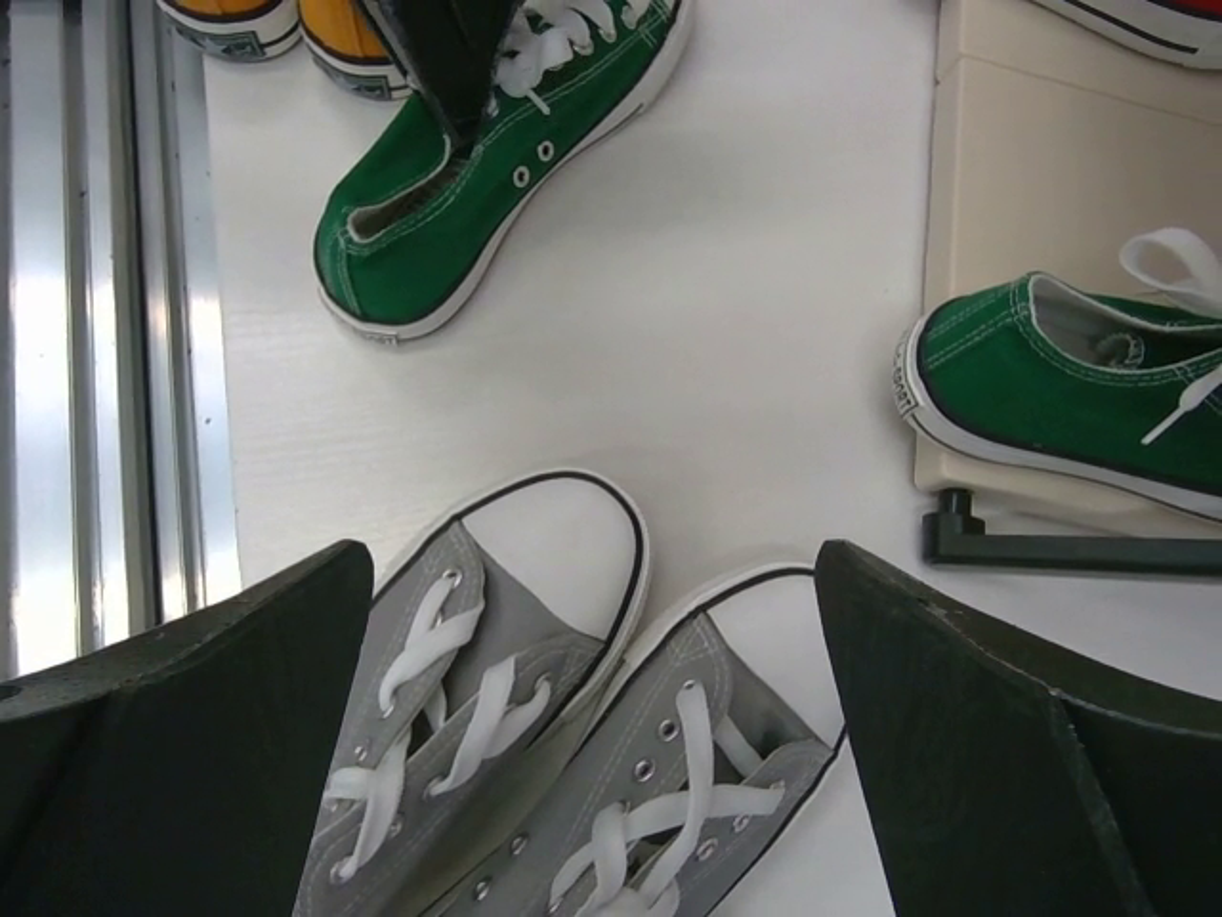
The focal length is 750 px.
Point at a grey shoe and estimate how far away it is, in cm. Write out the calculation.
Pixel: (715, 740)
Edges: (596, 724), (765, 852)
Size in pixels = sqrt((765 - 596)^2 + (852 - 724)^2) = 212 px
True size ≈ 7.7 cm
Depth = focal length * true size / size in pixels = 750 * 7.7 / 212 = 27.2 cm
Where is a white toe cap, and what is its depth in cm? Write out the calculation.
Pixel: (562, 535)
Edges: (516, 489), (628, 591)
Size in pixels = sqrt((628 - 516)^2 + (591 - 489)^2) = 151 px
True size ≈ 5.7 cm
Depth = focal length * true size / size in pixels = 750 * 5.7 / 151 = 28.3 cm
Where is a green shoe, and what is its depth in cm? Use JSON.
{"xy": [413, 228], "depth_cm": 28.2}
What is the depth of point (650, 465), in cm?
33.3
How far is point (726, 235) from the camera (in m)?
0.367
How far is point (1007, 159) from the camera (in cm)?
37.0
